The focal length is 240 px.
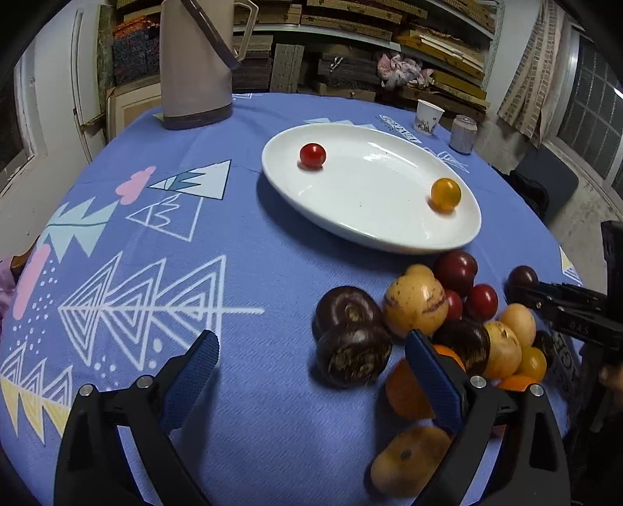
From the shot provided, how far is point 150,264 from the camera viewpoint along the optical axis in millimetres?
167

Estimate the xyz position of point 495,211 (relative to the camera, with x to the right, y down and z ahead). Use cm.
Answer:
(30.6, -8.9, 30.7)

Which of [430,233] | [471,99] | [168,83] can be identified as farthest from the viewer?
[471,99]

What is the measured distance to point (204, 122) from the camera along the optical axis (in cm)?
37.4

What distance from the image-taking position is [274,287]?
0.561ft

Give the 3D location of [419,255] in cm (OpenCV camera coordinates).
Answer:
(10.0, -0.9, 20.9)

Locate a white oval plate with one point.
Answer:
(370, 234)

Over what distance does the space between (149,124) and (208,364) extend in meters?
0.56

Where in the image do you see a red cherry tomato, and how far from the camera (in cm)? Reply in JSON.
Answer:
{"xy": [312, 156], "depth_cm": 25.1}

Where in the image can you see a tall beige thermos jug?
[195, 66]

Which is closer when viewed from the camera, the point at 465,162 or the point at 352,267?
the point at 352,267

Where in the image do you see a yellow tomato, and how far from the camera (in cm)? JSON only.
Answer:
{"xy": [446, 194], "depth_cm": 23.7}

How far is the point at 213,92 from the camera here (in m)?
0.34

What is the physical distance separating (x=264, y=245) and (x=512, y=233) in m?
0.36

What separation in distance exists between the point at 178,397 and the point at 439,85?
172.9 centimetres

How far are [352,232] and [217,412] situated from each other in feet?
0.48

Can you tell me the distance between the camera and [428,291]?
0.442ft

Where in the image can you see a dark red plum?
(523, 275)

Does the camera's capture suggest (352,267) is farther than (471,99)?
No

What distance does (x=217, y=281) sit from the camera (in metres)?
0.17

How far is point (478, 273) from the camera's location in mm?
210

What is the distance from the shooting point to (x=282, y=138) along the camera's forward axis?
264 mm
